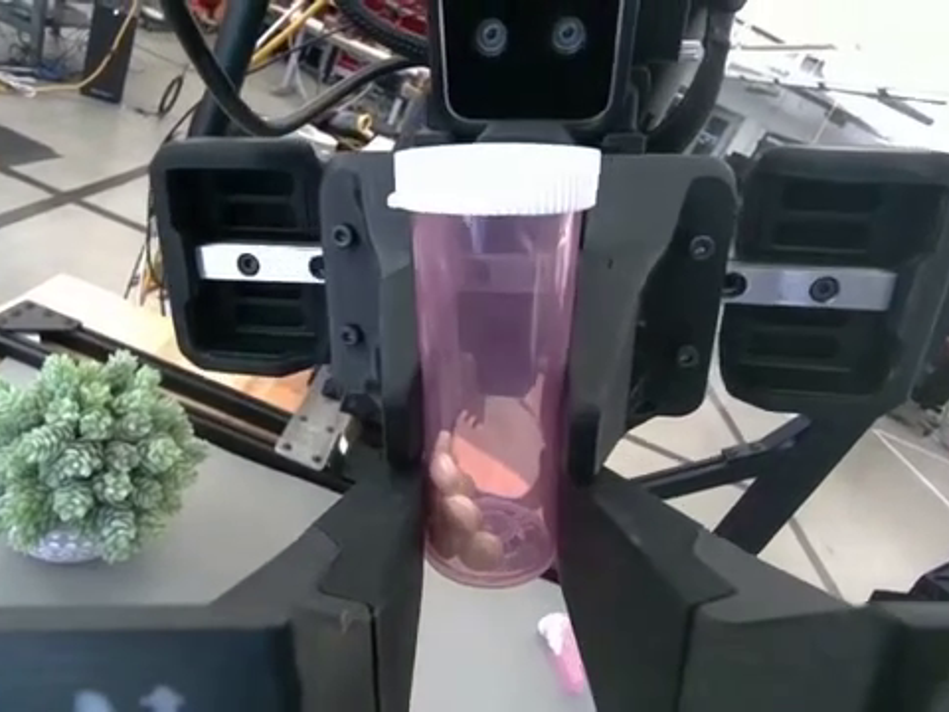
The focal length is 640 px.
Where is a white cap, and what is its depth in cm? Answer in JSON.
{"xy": [457, 178], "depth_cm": 8.0}
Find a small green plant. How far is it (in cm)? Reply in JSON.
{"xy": [84, 453], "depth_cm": 38.2}
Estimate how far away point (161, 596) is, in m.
0.457
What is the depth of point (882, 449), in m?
4.257
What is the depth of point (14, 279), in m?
2.111
